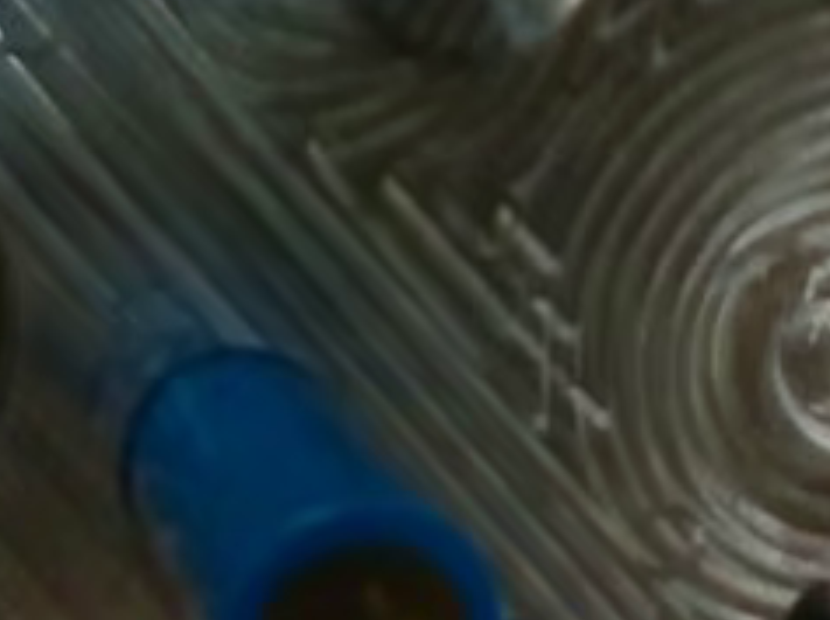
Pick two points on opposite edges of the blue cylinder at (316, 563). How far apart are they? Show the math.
Real size ≈ 1.6 cm
Endpoints: (205, 612), (433, 512)
Apparent size = √((433 - 205)² + (612 - 512)²) = 249 px
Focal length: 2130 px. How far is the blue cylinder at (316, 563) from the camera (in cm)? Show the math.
Distance = focal length · real size / apparent size = 2130 · 1.6 / 249 = 13.7 cm
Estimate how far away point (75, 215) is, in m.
0.168
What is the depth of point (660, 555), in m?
0.181
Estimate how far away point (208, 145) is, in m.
0.170
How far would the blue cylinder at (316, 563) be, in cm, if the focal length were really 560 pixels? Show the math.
Distance = focal length · real size / apparent size = 560 · 1.6 / 249 = 3.6 cm
